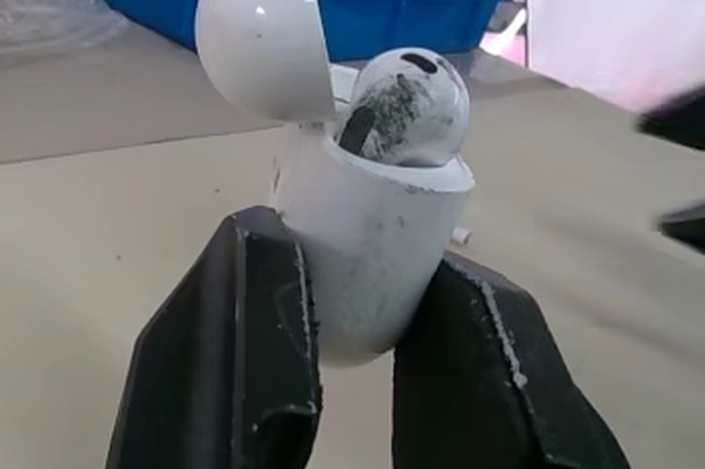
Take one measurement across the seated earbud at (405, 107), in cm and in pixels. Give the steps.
Real size ≈ 1.3 cm
Opposite edges: (354, 88), (466, 131)
Size in the image = √((466 − 354)² + (131 − 88)²) = 120 px
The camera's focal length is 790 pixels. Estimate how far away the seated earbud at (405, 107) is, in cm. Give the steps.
Depth = focal length × real size / size in the image = 790 × 1.3 / 120 = 8.6 cm
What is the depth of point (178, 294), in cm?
8.4
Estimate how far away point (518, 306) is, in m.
0.08
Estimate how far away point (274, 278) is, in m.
0.07
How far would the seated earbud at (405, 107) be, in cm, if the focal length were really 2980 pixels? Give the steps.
Depth = focal length × real size / size in the image = 2980 × 1.3 / 120 = 32.3 cm
